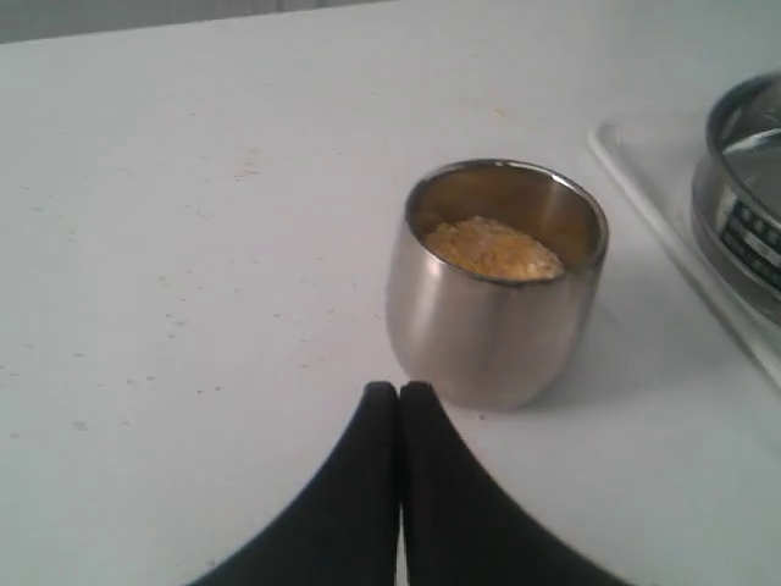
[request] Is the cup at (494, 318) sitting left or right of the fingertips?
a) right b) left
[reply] a
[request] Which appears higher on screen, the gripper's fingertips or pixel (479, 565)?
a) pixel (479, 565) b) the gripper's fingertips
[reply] b
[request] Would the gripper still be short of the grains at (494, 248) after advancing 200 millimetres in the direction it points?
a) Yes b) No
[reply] b
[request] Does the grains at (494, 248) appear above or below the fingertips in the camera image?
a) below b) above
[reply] b
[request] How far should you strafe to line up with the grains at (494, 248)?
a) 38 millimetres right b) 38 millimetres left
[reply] a
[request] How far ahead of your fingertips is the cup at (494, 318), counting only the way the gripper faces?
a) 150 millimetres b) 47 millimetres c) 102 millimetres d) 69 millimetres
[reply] d
